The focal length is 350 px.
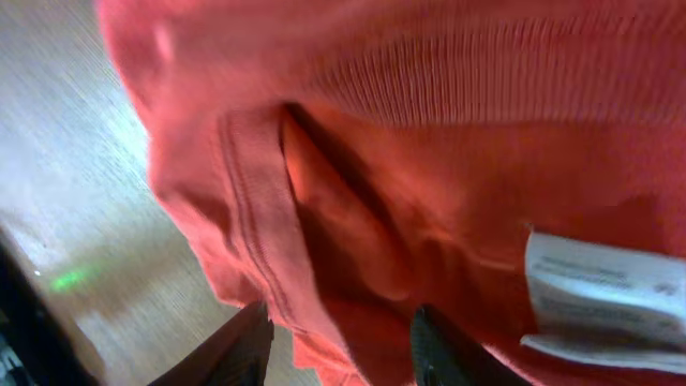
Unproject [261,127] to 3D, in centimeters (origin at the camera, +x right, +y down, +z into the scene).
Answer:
(-2.5, -2.1, 11.0)

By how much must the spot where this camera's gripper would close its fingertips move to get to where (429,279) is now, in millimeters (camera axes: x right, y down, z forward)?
(30, -5, 22)

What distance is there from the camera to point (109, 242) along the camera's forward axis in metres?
0.252

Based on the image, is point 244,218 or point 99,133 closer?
point 244,218

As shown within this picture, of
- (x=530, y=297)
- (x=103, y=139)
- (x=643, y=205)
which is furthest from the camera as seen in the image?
(x=103, y=139)

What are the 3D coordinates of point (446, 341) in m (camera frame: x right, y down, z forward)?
(0.021, 0.030, 0.070)

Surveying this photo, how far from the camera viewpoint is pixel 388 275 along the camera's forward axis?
0.382ft

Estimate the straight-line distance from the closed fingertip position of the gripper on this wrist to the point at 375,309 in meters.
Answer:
0.029

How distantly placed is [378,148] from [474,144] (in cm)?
2.8

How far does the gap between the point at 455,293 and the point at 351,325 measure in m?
0.036

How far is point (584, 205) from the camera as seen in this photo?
0.295 ft

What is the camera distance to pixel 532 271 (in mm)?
101

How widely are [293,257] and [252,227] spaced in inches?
0.67

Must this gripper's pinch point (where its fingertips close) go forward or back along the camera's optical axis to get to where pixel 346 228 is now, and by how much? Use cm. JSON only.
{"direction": "forward", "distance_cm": 2.0}

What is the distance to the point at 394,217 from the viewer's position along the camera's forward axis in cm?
11.6

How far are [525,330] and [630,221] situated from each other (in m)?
0.045

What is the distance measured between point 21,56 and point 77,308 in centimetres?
20.1

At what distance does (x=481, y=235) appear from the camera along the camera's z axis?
105 mm

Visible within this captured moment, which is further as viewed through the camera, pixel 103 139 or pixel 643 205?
pixel 103 139

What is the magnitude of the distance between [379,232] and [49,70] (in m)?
0.275

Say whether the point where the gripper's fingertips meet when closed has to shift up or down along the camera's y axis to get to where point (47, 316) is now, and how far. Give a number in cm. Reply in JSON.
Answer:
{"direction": "down", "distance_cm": 7.8}

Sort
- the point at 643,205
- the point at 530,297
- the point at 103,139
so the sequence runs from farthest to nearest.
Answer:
1. the point at 103,139
2. the point at 530,297
3. the point at 643,205

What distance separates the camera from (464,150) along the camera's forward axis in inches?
3.79

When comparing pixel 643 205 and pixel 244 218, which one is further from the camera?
pixel 244 218

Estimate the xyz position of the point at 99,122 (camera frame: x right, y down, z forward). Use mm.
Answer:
(-162, -47, 233)

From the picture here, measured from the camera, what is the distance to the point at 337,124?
4.31 inches

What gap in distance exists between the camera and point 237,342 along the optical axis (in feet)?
0.226
